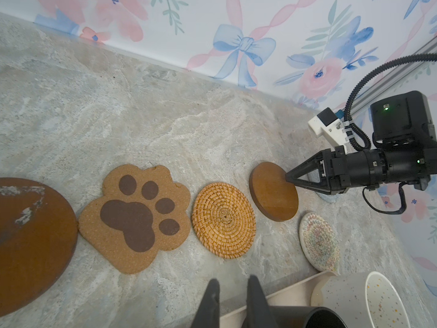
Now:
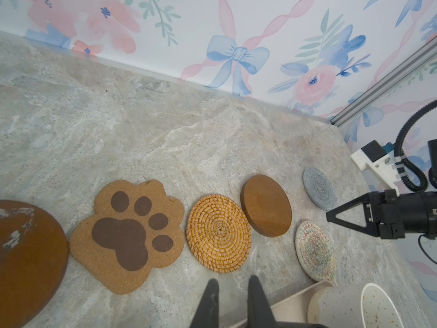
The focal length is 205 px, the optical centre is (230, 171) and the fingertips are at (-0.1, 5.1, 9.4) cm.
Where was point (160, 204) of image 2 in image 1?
[167, 189]
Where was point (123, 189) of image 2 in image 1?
[130, 173]
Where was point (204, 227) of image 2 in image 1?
[210, 213]
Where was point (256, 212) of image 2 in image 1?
[265, 198]
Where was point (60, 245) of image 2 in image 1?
[70, 224]
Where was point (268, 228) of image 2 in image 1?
[277, 212]
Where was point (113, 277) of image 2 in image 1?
[121, 257]
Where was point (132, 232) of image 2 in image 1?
[139, 214]
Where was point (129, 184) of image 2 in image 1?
[136, 168]
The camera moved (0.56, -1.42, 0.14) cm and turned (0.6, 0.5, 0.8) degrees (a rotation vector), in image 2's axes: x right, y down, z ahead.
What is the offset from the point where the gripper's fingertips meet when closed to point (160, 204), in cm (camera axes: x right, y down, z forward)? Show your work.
Match in image 1: (167, 189)
Lens distortion: small, but non-square pixels can throw off triangulation
Depth ~ 27.0 cm
Right of the camera ~ -9.1 cm
Down from the camera ~ 4.1 cm
From the fingertips = (right, down, depth) - fingertips = (-9.1, 4.1, 27.0) - (-0.1, 5.1, 9.4) = (-9.0, -1.0, 17.6) cm
Is that point where the fingertips would close? no
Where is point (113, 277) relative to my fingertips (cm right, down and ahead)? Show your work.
Match in image 1: (121, 257)
Lens distortion: small, but non-square pixels can throw off triangulation
Depth ~ 21.2 cm
Right of the camera ~ -12.1 cm
Down from the camera ~ 10.3 cm
From the fingertips = (right, down, depth) - fingertips = (-12.1, 10.3, 21.2) - (-0.1, 5.1, 9.4) = (-12.0, 5.2, 11.8) cm
Is that point where the fingertips would close? no
